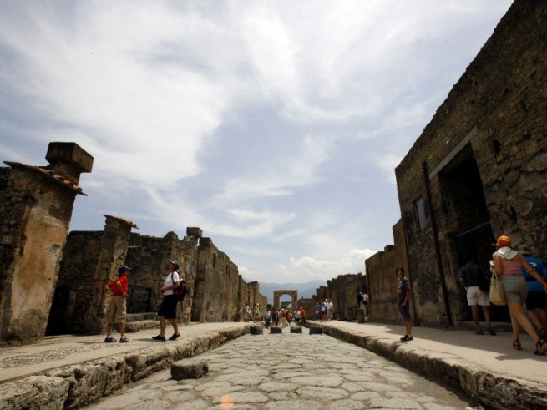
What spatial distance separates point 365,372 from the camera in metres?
3.80

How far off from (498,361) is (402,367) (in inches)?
55.1

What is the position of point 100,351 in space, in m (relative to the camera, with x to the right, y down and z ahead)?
(-2.12, 1.80, 3.98)

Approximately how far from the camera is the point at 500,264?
145 inches

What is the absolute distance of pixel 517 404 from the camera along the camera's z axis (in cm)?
205

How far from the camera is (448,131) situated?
25.2 ft

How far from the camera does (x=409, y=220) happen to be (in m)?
10.1

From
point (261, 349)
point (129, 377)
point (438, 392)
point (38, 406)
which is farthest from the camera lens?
point (261, 349)

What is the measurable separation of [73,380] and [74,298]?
20.1 ft

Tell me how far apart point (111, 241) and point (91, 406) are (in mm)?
5412

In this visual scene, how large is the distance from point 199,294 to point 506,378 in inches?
527

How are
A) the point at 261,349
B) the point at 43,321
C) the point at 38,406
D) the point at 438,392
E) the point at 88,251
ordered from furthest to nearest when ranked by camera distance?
1. the point at 88,251
2. the point at 261,349
3. the point at 43,321
4. the point at 438,392
5. the point at 38,406

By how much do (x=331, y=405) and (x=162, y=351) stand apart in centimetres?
275

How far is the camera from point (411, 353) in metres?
3.93

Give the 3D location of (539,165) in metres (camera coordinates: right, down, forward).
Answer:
(4.25, -0.63, 4.92)

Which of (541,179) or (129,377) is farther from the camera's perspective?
(541,179)

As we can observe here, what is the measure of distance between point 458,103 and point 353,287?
1387 cm

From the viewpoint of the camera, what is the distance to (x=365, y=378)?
3.47 metres

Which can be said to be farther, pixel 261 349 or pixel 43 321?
pixel 261 349

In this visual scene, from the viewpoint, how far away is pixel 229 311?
20.0m

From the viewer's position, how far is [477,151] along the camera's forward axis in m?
6.43

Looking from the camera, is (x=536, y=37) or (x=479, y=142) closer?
(x=536, y=37)

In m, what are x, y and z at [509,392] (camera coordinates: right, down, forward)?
(1.63, 1.30, 2.13)
